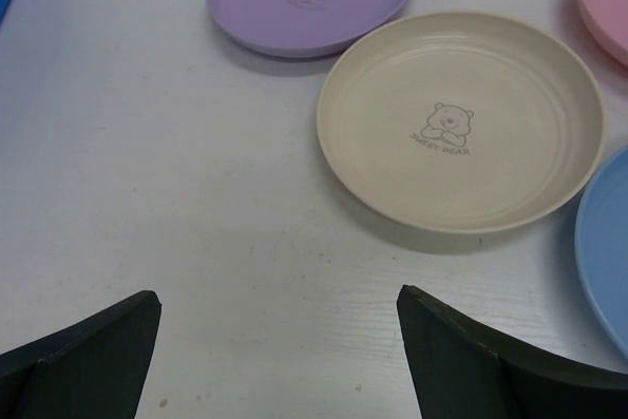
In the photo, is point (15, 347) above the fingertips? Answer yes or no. no
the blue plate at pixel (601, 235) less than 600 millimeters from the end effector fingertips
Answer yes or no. yes
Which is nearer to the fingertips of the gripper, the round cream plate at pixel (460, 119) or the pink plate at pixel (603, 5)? round cream plate
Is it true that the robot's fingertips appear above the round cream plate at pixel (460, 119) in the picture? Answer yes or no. no
